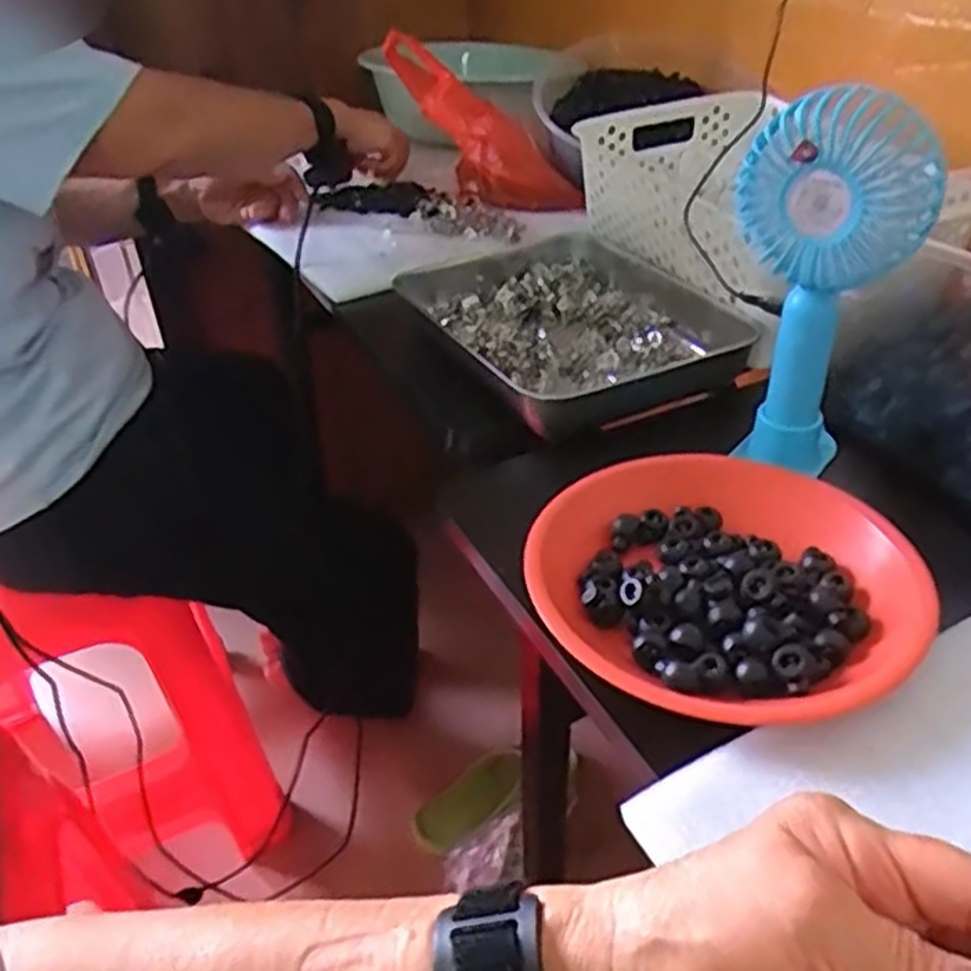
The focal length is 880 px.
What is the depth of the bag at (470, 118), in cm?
99.0
